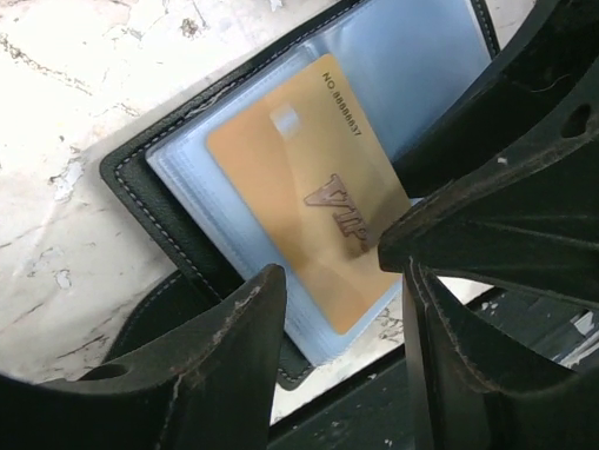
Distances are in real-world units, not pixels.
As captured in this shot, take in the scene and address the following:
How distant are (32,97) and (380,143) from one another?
0.364 feet

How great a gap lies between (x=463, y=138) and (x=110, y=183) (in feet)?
0.385

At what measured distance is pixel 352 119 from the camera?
0.180 metres

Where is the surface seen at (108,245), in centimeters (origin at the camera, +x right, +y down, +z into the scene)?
(-5.8, 0.6, 16.6)

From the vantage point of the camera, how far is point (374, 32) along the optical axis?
0.180 m

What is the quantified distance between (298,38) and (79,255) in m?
0.099

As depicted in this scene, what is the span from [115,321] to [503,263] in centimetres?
12.5

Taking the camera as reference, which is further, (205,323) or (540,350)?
(540,350)

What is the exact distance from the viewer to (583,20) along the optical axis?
5.60 inches

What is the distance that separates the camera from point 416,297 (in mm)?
112

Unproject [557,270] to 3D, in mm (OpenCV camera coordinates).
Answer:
(81, 14, 152)

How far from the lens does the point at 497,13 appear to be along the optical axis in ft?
0.698

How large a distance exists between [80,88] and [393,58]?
10.4cm

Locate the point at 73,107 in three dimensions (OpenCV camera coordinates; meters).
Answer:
(-0.064, -0.034, 0.155)

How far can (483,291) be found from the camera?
24.2cm

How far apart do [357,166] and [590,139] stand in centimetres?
8.6

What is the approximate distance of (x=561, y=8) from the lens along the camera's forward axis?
14.1 centimetres

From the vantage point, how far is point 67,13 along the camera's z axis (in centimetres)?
15.0

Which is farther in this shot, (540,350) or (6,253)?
(540,350)

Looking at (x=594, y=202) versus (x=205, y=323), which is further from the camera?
(x=594, y=202)

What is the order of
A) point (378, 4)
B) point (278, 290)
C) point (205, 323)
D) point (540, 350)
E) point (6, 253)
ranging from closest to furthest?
point (205, 323) < point (278, 290) < point (6, 253) < point (378, 4) < point (540, 350)

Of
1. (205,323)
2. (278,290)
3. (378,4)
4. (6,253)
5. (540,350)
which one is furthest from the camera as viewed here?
(540,350)

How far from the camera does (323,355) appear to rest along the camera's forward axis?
191 millimetres
